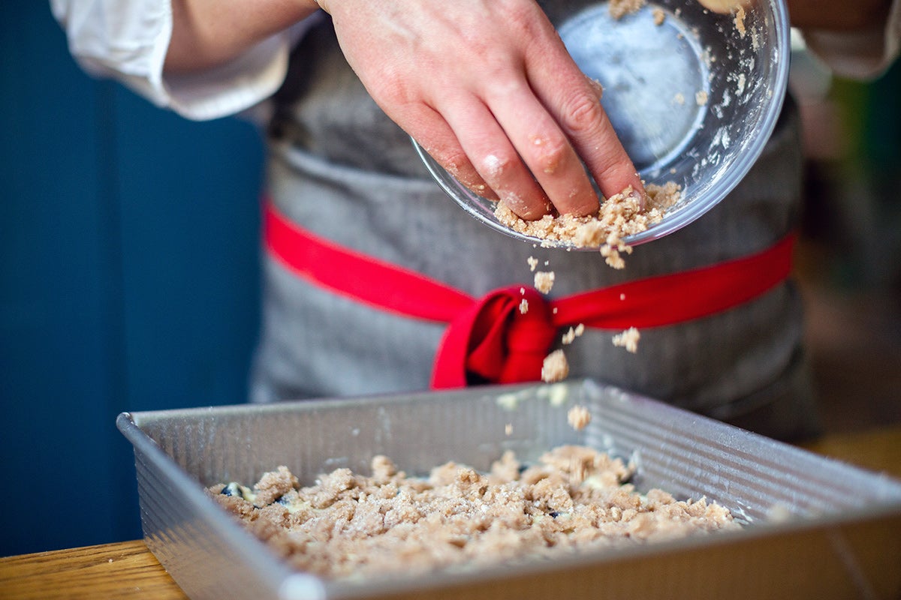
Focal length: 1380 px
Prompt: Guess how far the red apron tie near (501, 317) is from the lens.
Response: 79.7 cm

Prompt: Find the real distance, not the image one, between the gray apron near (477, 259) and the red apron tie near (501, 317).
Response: 5.7 cm

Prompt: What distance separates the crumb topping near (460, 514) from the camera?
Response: 69.8 cm

